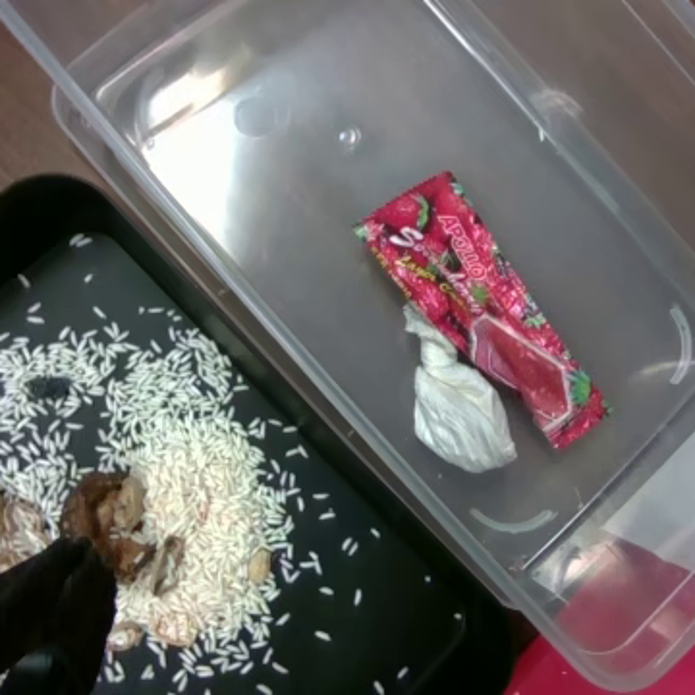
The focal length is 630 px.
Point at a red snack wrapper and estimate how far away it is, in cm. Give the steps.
Pixel: (425, 234)
Endpoints: (399, 198), (583, 434)
Apparent span = sqrt((583 - 399)**2 + (434 - 198)**2) = 299 px
Physical span ~ 13.4 cm
Depth = focal length * physical span / apparent span = 630 * 13.4 / 299 = 28.2 cm
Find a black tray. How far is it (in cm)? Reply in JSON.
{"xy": [425, 626], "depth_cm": 27.7}
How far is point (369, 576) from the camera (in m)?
0.275
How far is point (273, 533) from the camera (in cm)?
26.9
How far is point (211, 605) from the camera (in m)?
0.260
